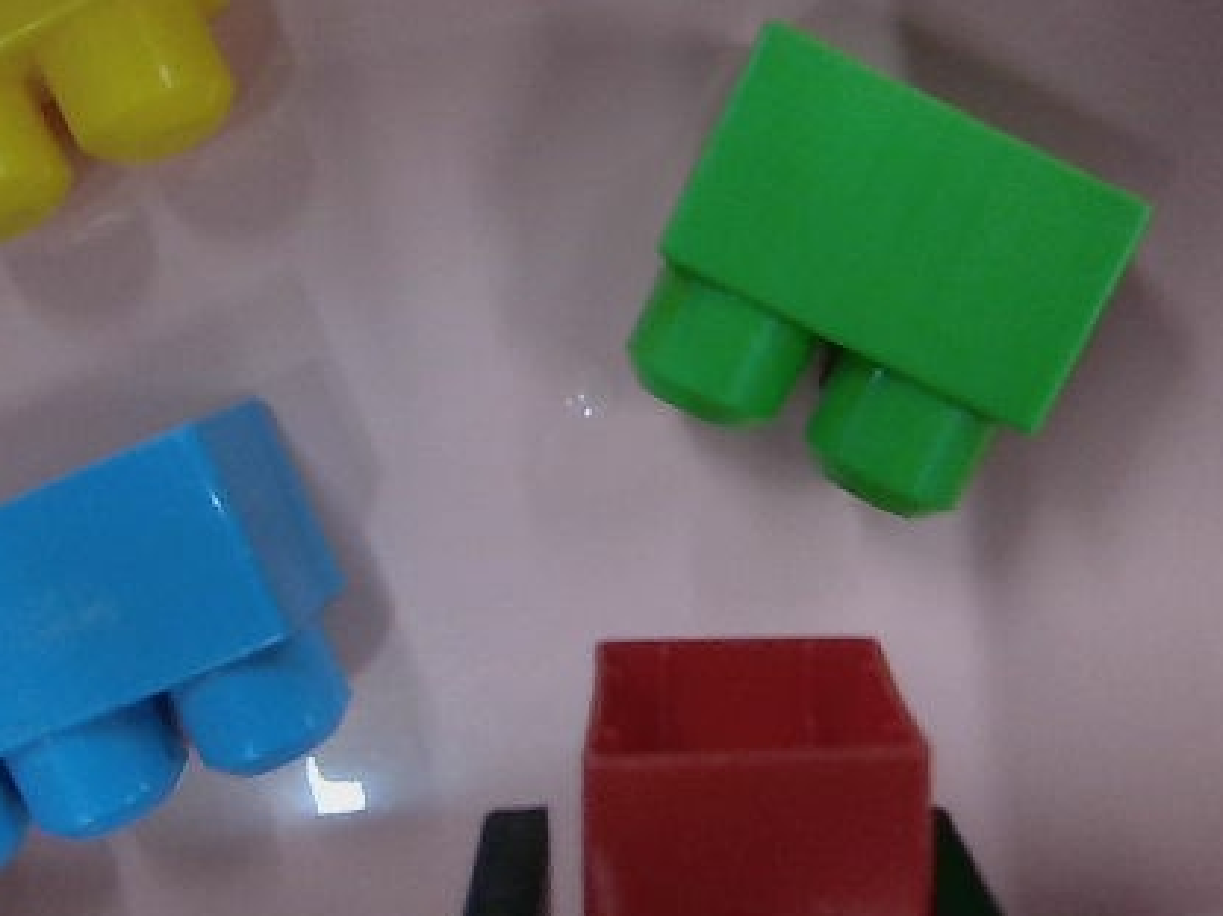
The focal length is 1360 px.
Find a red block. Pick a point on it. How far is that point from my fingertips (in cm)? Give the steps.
Where the fingertips would meet: pixel (717, 897), depth ≈ 16.0 cm
Red block: pixel (761, 849), depth ≈ 12.9 cm
Ahead = object depth - fingertip depth = 12.9 - 16.0 = -3.1 cm
Right of the fingertips ≈ 0.2 cm
Down from the fingertips ≈ -1.6 cm
Total distance = √(ahead² + right² + down²) = √((-3.1)² + 0.2² + (-1.6)²) = 3.5 cm
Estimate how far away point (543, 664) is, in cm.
24.6
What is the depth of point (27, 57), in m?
0.214
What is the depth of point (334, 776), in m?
0.252
